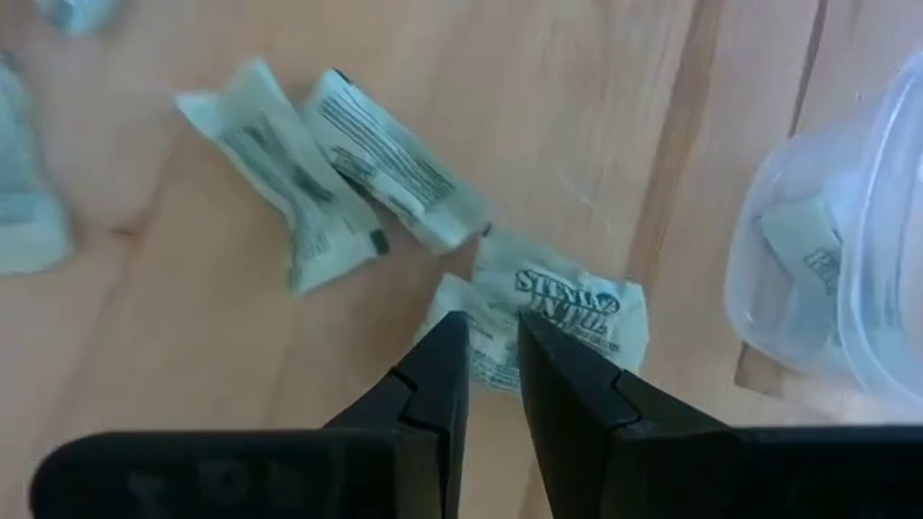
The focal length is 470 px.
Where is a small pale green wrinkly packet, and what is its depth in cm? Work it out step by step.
Pixel: (372, 150)
Edge pixels: (310, 96), (471, 234)
Size in the image = √((471 - 310)² + (234 - 96)²) = 212 px
Actual size ≈ 5.6 cm
Distance = focal length × actual size / size in the image = 470 × 5.6 / 212 = 12.4 cm
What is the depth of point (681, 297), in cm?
14.3
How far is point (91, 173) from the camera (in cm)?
12.2
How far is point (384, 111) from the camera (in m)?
0.129
